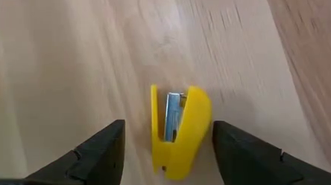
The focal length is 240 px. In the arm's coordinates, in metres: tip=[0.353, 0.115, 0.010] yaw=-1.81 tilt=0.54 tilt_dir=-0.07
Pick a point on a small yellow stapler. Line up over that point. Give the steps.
Small yellow stapler: at (181, 133)
Where the gripper would land: (171, 135)
Offset right in the picture ≈ 0.004 m
Offset up in the picture ≈ 0.001 m
Picture right, in the arm's axes = (cos(yaw), sin(yaw)) = (cos(-1.81), sin(-1.81)) = (-0.237, -0.972)
Picture up, in the arm's axes = (-sin(yaw), cos(yaw)) = (0.972, -0.237)
Move = offset right · picture right + offset up · picture up = 0.004 · (-0.237, -0.972) + 0.001 · (0.972, -0.237) = (0.000, -0.004) m
New position = tip + move = (0.353, 0.115) + (0.000, -0.004) = (0.353, 0.111) m
Length of the move = √(0.000² + (-0.004)²) = 0.004 m
Lined up already (within 0.02 m)? 0.004 < 0.02, so yes
